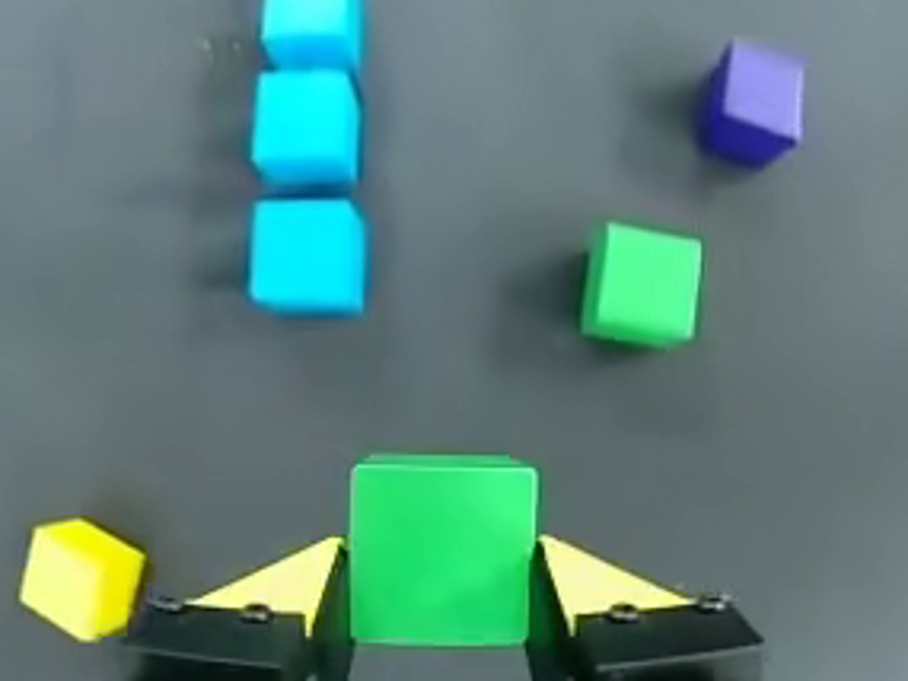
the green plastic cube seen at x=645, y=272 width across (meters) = 0.035
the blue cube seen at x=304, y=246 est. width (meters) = 0.034
